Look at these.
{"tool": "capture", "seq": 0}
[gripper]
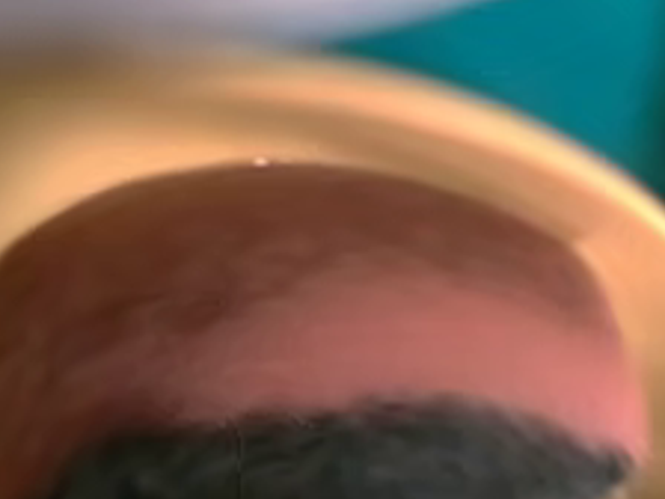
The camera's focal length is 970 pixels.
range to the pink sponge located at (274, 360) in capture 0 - 0.084 metres
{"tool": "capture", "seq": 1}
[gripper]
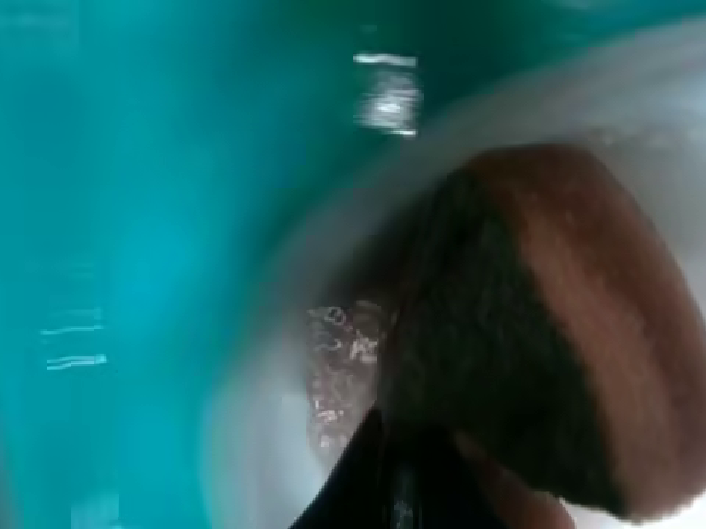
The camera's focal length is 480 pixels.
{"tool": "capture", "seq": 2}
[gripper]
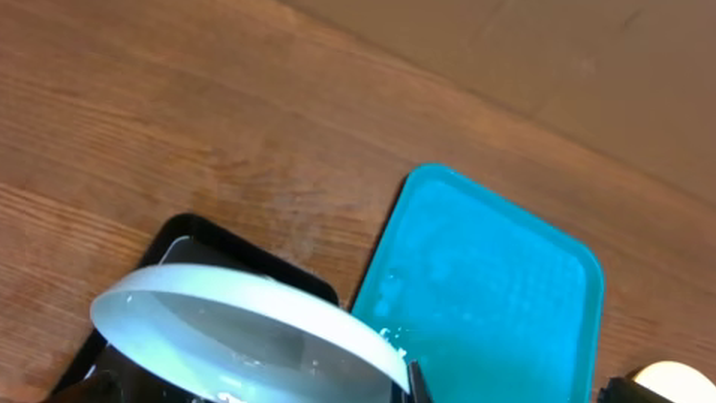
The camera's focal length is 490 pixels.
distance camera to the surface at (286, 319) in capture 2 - 0.206 metres
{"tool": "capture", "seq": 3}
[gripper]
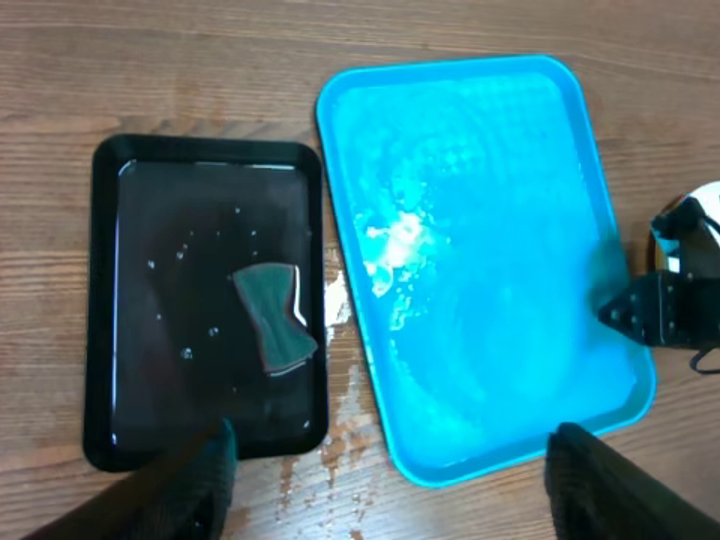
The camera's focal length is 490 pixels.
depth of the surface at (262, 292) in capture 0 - 0.084 metres
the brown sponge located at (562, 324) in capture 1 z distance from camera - 0.070 metres
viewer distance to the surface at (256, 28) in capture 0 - 0.080 metres
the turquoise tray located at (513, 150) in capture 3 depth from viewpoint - 0.523 metres
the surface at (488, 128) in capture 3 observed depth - 0.521 metres
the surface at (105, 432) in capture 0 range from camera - 0.083 metres
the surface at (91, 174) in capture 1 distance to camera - 0.105 metres
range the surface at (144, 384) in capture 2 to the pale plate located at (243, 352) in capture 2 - 0.191 metres
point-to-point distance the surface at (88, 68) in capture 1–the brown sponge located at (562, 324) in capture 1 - 0.097 metres
